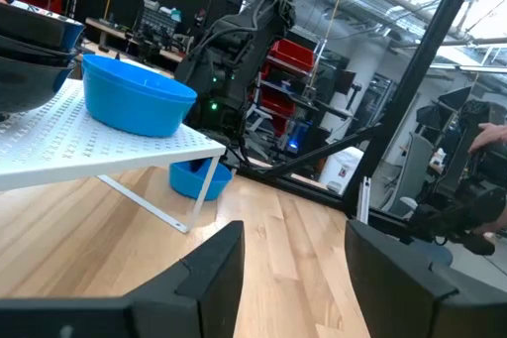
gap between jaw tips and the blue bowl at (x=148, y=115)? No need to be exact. Approx. 27 cm.
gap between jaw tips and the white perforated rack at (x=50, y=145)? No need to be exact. Approx. 22 cm.
